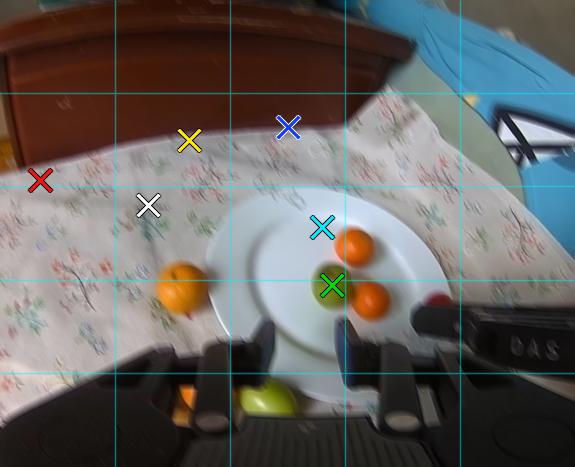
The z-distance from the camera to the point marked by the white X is twenty-seven centimetres.
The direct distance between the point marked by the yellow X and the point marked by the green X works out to twenty-two centimetres.
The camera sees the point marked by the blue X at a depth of thirty-nine centimetres.
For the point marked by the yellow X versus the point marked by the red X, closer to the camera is the point marked by the red X.
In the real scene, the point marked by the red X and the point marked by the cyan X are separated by twenty-nine centimetres, point to point.
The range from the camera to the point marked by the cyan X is twenty-nine centimetres.
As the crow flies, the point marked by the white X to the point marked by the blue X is twenty centimetres.
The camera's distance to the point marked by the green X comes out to twenty-three centimetres.
